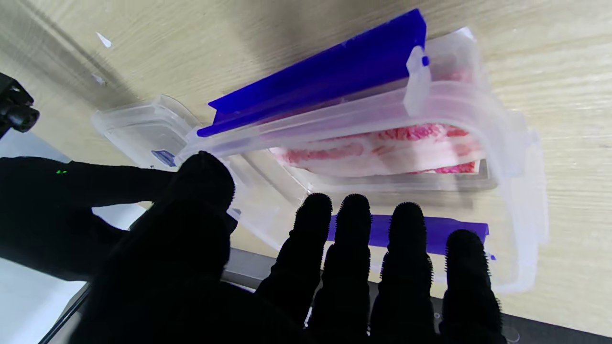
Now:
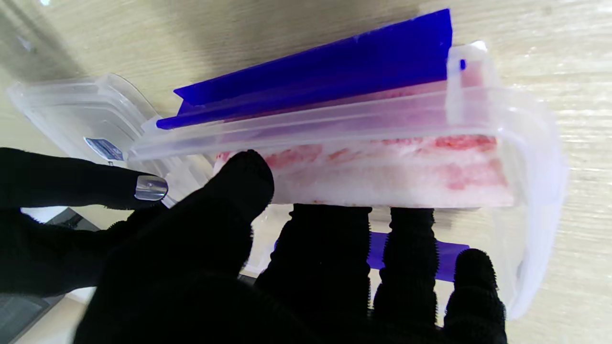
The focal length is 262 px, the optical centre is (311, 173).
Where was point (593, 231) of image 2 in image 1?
out of view
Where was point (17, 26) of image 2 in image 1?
[91, 67]
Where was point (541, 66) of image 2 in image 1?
[531, 38]
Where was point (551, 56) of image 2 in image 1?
[540, 27]
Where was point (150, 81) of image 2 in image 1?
[191, 97]
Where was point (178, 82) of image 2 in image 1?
[212, 96]
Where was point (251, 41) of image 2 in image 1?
[264, 54]
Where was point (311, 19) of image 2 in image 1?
[310, 28]
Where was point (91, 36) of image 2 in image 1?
[144, 67]
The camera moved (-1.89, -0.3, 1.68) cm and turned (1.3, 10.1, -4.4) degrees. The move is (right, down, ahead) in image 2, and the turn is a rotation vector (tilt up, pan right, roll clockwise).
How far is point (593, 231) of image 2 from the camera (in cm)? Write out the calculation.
Match in image 1: out of view, so can't triangulate
Depth: about 15.3 cm
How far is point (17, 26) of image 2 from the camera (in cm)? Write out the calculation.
Match in image 1: (91, 67)
Lens distortion: too large to triangulate
Depth: about 19.4 cm
